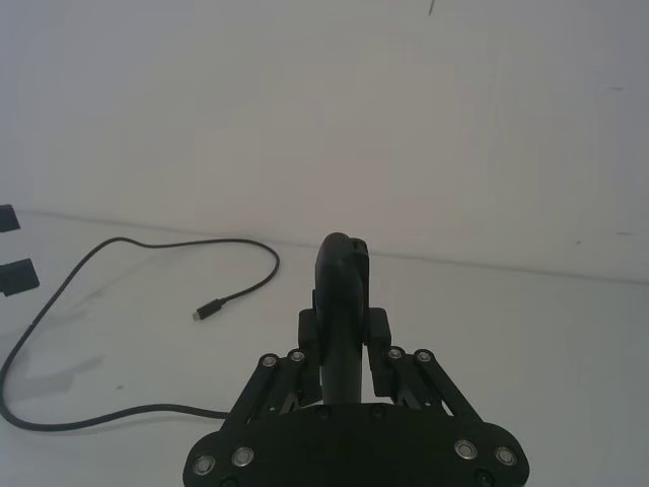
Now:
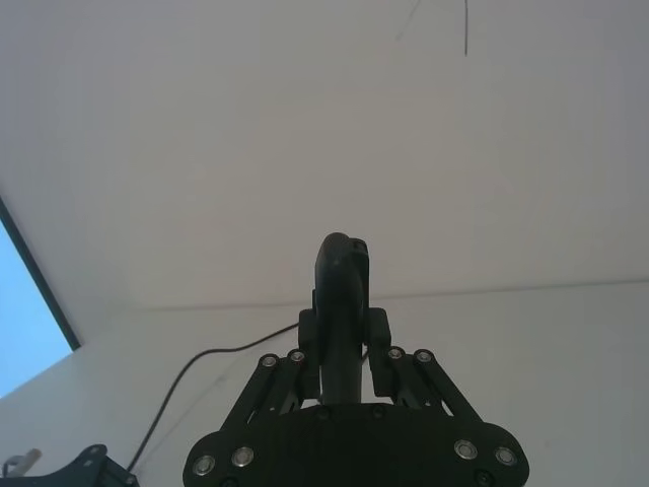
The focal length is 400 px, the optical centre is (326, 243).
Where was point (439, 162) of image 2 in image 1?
[377, 118]
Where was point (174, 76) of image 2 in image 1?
out of view
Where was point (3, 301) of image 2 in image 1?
out of view
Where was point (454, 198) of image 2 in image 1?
[383, 158]
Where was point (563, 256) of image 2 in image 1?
[463, 236]
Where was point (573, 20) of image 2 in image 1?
[532, 14]
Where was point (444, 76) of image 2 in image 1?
[405, 30]
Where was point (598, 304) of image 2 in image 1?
[482, 283]
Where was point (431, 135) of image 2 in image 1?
[377, 88]
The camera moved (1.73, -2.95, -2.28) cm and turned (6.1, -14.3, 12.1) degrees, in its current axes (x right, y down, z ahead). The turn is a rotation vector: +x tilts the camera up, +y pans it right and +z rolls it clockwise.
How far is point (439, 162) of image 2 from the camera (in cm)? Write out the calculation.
Same point in image 1: (377, 118)
Lens distortion: small
Without the rotation = (377, 118) rotated by (-6.1, 14.3, -12.1) degrees = (456, 139)
Parallax in y = 139 - 162 = -23 px
Pixels from centre = 139 - 243 = -104 px
Depth = (focal length * move down - pixels from centre * move ahead) / parallax = (400 * (-2.95) - (-104) * (-2.28)) / (-23) = (-1180 - 237.12) / (-23) = -1417.12 / (-23) = 61.6 cm
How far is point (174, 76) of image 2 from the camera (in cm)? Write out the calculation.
Same point in image 1: out of view, so can't triangulate
Depth by eye ≈ 65.8 cm
